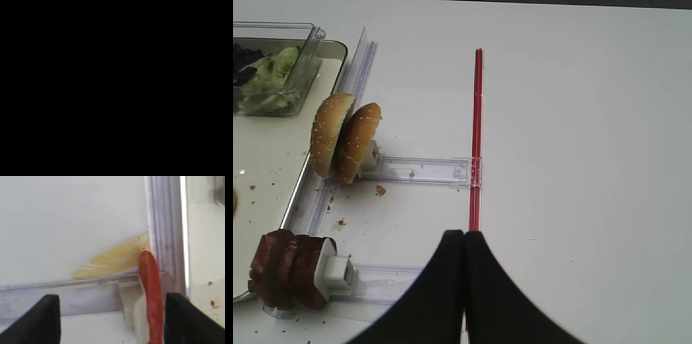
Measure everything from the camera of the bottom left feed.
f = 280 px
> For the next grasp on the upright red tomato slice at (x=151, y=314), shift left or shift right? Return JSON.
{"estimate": "right"}
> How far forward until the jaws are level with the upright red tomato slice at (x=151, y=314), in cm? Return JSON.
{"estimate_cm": 7.3}
